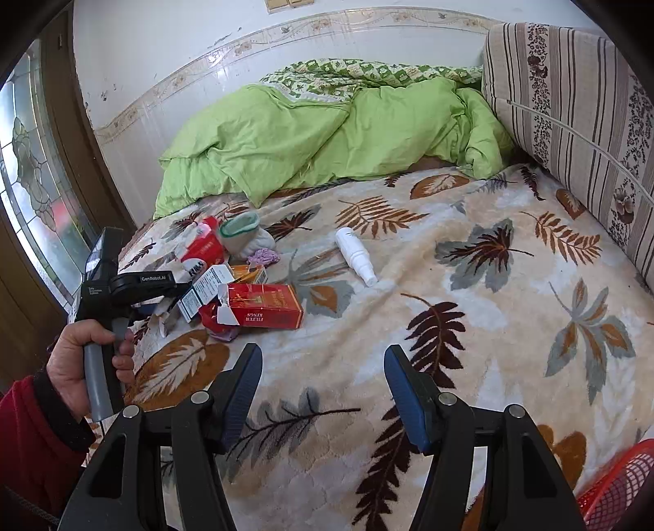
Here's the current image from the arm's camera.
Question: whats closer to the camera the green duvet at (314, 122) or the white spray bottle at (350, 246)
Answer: white spray bottle

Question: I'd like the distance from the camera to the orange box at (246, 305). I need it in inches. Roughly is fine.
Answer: 9

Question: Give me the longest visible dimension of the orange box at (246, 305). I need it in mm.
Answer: 84

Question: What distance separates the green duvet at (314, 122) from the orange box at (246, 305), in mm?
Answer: 516

